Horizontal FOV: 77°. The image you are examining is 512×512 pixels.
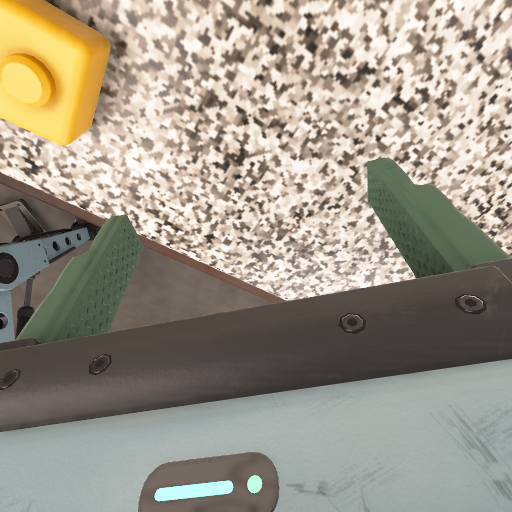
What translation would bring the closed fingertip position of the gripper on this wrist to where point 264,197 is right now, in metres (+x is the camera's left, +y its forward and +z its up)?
(-0.011, 0.103, 0.023)

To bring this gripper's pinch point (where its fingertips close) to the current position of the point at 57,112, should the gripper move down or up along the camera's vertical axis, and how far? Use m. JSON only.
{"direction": "up", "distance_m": 0.055}

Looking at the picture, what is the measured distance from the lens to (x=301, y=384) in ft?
0.17

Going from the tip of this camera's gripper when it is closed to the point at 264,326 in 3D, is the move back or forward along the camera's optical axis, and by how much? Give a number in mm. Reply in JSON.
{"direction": "back", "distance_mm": 87}

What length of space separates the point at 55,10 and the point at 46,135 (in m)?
0.06

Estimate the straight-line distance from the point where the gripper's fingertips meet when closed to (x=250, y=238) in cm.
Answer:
12.7

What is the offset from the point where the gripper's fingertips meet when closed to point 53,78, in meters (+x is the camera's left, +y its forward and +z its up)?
(0.100, 0.015, 0.068)

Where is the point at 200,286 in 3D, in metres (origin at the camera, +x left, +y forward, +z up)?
(0.226, 1.315, -0.124)

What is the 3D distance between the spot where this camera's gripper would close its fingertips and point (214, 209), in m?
0.11

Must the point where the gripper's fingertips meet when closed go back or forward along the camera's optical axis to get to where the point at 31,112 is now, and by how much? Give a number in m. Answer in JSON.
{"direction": "forward", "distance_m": 0.024}

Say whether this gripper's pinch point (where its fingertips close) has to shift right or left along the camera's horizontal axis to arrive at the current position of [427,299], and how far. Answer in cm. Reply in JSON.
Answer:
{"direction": "right", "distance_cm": 3.6}

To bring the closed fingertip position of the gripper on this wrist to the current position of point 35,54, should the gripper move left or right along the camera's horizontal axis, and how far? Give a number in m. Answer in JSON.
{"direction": "left", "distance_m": 0.104}

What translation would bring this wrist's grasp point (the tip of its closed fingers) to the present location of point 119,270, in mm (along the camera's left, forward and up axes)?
(53, -17, -29)

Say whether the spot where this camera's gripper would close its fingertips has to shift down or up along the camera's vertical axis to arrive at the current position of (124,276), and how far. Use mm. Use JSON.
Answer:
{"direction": "down", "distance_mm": 32}

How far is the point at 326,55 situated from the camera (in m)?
0.20

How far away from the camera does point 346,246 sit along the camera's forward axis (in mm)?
286

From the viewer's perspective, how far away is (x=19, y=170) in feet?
0.77

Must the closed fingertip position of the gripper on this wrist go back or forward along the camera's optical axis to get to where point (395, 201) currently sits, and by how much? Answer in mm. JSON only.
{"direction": "back", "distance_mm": 39}

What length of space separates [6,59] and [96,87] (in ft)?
0.15

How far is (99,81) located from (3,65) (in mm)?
48
